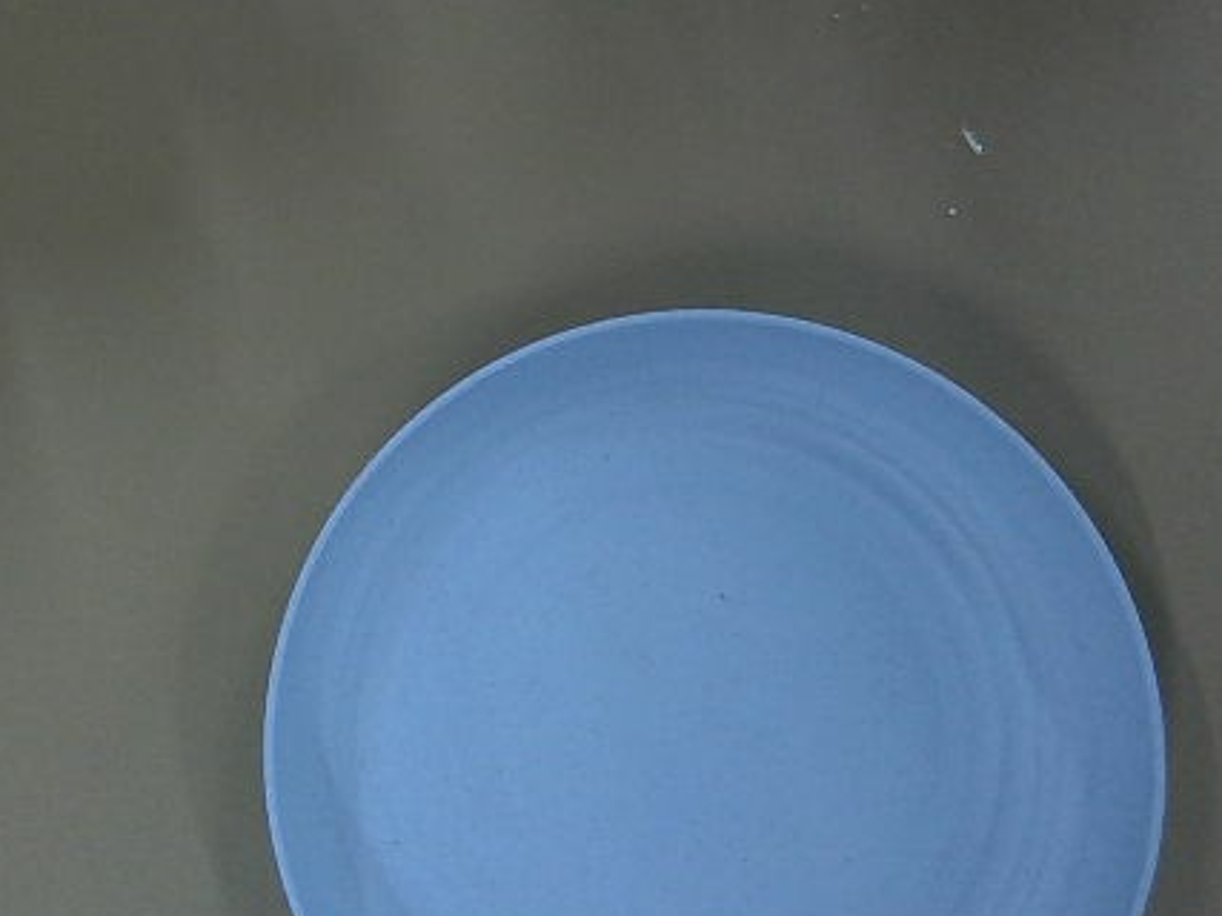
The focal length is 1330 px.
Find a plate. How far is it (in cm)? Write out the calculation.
Position in the image: (716, 748)
Edge pixels: (270, 699), (1157, 699)
Size in the image = 1157 - 270 = 887 px
True size ≈ 22.9 cm
Distance from the camera = focal length × true size / size in the image = 1330 × 22.9 / 887 = 34.3 cm
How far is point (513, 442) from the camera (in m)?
0.362
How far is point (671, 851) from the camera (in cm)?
35.8
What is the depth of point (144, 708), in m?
0.373
